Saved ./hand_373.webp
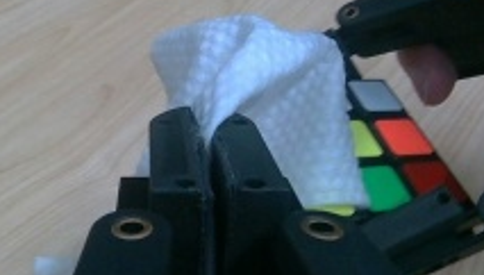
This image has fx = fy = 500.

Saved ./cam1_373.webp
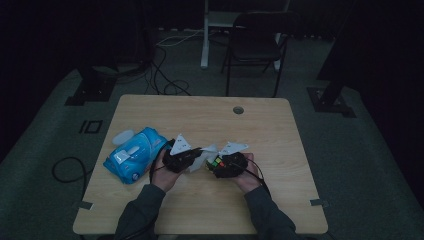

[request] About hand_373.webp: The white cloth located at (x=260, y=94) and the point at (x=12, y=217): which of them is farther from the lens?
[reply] The point at (x=12, y=217)
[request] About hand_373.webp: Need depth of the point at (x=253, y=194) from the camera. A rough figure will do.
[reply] 0.08 meters
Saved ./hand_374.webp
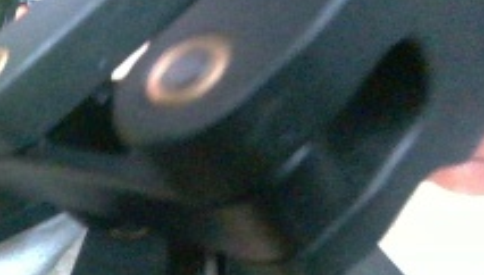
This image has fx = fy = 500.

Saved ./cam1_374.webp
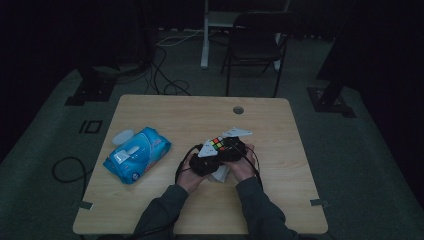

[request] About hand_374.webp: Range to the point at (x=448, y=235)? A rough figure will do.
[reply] 0.21 meters
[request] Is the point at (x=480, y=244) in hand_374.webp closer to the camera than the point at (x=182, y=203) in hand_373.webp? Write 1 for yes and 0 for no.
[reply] 0
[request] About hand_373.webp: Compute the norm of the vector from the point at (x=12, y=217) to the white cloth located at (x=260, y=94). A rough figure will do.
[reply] 0.16 meters
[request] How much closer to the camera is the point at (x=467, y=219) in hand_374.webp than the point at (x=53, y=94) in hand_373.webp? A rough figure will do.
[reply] 0.06 meters
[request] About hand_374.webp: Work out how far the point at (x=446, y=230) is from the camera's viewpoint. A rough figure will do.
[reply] 0.21 meters
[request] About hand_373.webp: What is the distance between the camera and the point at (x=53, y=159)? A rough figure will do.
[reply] 0.24 meters
